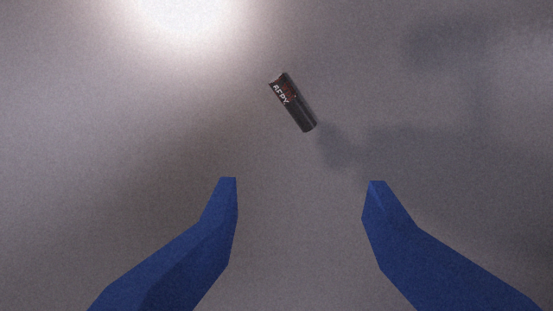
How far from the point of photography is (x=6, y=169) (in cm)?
26.3

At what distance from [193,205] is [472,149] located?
0.267 metres

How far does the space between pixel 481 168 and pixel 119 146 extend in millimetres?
333

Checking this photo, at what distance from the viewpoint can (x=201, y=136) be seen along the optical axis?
0.244 meters

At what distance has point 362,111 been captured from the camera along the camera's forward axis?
231 mm

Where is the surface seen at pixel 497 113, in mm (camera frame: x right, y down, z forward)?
(185, -35, 230)

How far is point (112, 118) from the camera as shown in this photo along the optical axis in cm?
23.8

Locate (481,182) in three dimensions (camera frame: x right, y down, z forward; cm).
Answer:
(19.5, 2.6, 26.1)

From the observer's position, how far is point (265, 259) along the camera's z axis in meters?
0.312

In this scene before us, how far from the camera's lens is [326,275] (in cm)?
32.2

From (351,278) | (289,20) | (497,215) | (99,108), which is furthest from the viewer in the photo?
(351,278)

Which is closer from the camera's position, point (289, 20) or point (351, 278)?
point (289, 20)

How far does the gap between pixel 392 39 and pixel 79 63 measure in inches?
9.57

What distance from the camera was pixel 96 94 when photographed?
22.8cm

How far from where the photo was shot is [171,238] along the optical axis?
0.299 m

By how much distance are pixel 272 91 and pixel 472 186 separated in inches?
8.31

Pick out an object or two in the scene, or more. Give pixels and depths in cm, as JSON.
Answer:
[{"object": "battery", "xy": [292, 103], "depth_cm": 21.4}]
